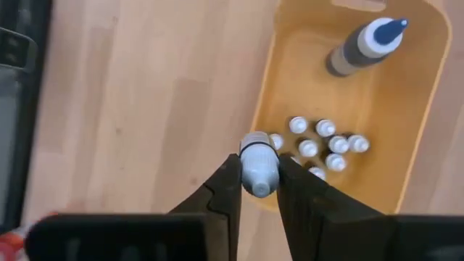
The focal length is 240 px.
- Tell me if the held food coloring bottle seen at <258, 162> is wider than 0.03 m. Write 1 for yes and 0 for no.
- 0
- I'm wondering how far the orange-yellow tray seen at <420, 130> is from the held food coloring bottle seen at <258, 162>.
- About 0.194 m.
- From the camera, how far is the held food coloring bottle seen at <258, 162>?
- About 0.091 m from the camera.
